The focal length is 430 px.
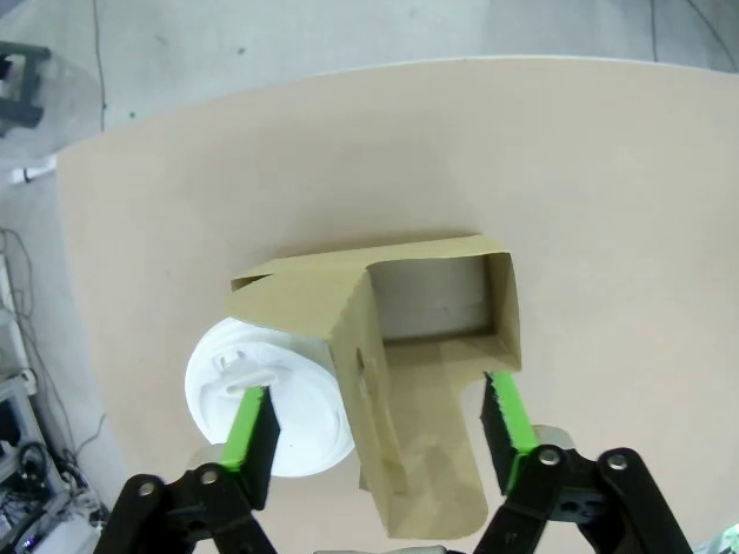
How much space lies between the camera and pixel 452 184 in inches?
13.34

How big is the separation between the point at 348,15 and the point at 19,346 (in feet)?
5.84

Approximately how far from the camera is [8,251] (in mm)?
1313

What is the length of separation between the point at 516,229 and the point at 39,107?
1800mm

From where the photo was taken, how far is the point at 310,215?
0.35 metres

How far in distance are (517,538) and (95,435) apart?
182.8cm

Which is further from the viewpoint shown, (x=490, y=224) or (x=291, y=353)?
(x=490, y=224)

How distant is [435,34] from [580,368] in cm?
105.2

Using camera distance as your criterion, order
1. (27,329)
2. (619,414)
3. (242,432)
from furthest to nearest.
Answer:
1. (27,329)
2. (619,414)
3. (242,432)

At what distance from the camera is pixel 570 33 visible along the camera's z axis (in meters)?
1.01

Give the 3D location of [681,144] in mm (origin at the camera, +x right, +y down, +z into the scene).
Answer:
(297, -128, 315)

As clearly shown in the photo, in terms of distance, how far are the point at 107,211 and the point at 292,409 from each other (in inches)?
12.23

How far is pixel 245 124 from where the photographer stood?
1.117 feet

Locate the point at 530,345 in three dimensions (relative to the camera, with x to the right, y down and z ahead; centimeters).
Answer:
(14.2, 6.0, 35.5)

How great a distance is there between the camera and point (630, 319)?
1.133 feet

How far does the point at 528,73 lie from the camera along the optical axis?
0.32 meters

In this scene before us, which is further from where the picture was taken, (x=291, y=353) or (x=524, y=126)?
(x=524, y=126)

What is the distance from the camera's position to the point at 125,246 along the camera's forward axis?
1.198ft

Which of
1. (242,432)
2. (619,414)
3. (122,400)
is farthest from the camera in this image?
(122,400)

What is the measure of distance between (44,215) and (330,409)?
66.10 inches

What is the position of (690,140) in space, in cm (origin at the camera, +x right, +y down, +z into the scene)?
(30.8, -13.3, 31.3)

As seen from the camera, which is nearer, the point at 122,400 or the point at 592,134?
the point at 592,134

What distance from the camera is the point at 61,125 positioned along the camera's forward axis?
1236 millimetres
